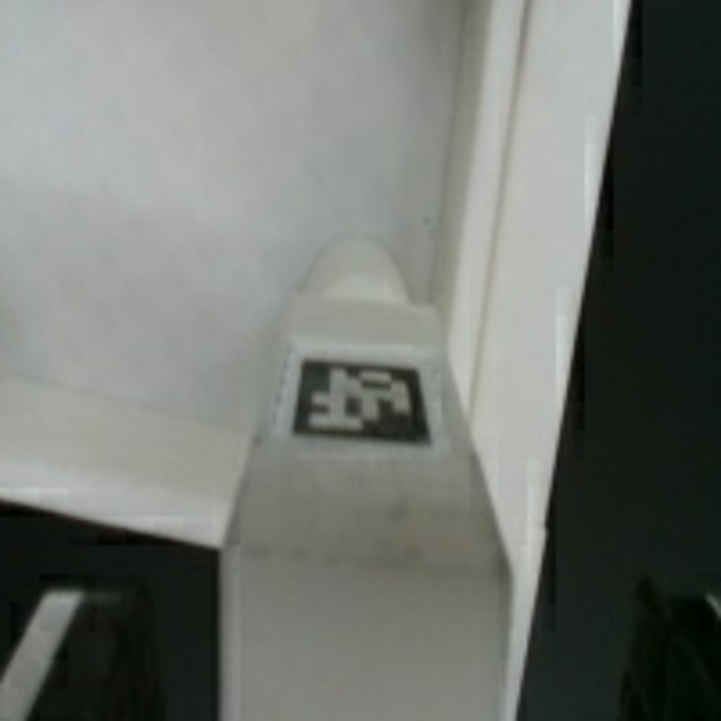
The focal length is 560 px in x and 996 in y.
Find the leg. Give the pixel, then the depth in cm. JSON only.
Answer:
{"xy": [356, 482], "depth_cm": 7.1}

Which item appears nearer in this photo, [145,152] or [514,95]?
[514,95]

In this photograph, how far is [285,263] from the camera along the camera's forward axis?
0.15 metres

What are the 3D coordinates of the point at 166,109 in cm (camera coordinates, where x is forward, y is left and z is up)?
(14.1, 4.8, 3.5)

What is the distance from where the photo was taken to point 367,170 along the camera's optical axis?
0.478 ft

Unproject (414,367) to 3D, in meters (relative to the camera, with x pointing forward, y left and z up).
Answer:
(0.098, -0.009, -0.001)

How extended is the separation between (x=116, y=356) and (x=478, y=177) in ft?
0.32

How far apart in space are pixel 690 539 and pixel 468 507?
136 mm

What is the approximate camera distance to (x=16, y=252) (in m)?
0.14

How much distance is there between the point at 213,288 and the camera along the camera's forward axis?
0.490ft

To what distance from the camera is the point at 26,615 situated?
16.6 centimetres

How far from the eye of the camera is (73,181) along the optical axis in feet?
0.47

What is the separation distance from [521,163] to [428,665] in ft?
0.25

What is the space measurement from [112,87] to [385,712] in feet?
0.38

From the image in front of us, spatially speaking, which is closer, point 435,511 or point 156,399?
point 435,511

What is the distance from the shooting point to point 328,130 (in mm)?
144

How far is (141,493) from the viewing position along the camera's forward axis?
0.13m

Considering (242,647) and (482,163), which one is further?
(482,163)
